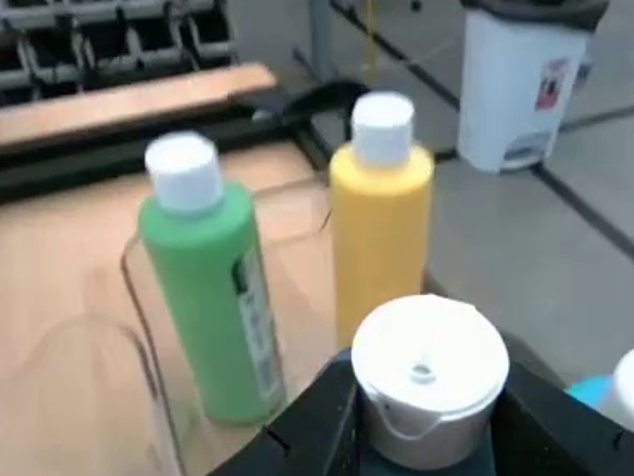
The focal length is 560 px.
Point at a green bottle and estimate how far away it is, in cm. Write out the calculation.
Location: (198, 230)
Opposite edges: (161, 287), (263, 269)
Apparent size = sqrt((263 - 161)^2 + (287 - 269)^2) = 104 px
Actual size: about 4.5 cm
Distance from the camera = focal length * actual size / apparent size = 560 * 4.5 / 104 = 24.2 cm
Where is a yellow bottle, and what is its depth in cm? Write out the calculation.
Location: (383, 166)
Opposite edges: (333, 219), (428, 219)
Apparent size = 428 - 333 = 95 px
Actual size: about 4.6 cm
Distance from the camera = focal length * actual size / apparent size = 560 * 4.6 / 95 = 27.1 cm
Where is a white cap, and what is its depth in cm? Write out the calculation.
Location: (180, 157)
Opposite edges: (151, 178), (217, 167)
Apparent size = sqrt((217 - 151)^2 + (178 - 167)^2) = 67 px
Actual size: about 2.6 cm
Distance from the camera = focal length * actual size / apparent size = 560 * 2.6 / 67 = 21.7 cm
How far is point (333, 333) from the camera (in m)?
0.37
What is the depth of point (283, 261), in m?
0.43
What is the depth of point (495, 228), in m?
1.84
